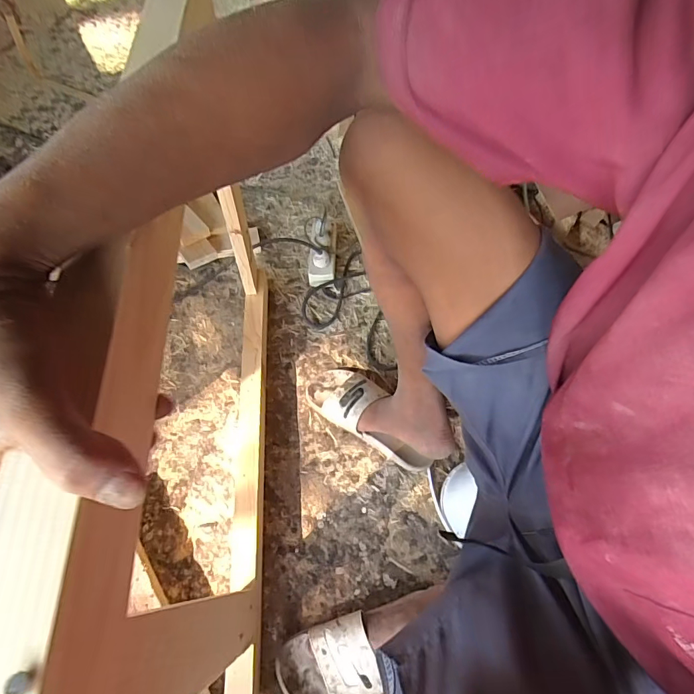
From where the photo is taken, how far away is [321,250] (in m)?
0.873

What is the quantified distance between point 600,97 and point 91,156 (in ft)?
0.770

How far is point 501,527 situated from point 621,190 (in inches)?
13.62

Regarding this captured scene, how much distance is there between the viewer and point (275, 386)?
796mm

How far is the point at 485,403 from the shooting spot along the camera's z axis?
0.443m

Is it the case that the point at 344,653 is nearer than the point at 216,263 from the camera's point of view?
Yes

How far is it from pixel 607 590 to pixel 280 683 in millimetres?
468

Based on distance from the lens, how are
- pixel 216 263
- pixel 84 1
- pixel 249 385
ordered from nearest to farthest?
pixel 249 385
pixel 216 263
pixel 84 1

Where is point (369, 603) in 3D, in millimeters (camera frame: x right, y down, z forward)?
(35, 391, 638)

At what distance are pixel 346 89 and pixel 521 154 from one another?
108 mm

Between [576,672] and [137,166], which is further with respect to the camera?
[576,672]

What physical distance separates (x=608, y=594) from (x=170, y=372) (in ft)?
2.398

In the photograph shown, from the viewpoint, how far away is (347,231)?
988 mm

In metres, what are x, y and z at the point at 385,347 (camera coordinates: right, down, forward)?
(0.078, 0.002, 0.846)

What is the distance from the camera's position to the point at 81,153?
0.594ft

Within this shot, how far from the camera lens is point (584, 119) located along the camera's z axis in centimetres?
21.1

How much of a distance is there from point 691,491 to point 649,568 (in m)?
0.061

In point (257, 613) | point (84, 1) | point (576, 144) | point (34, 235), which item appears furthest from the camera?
point (84, 1)

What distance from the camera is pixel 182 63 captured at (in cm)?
19.5

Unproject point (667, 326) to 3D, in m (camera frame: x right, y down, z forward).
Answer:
(0.170, -0.011, 0.225)

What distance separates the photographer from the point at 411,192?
0.367m

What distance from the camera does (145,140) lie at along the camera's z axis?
0.195 m

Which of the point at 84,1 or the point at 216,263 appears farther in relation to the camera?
the point at 84,1
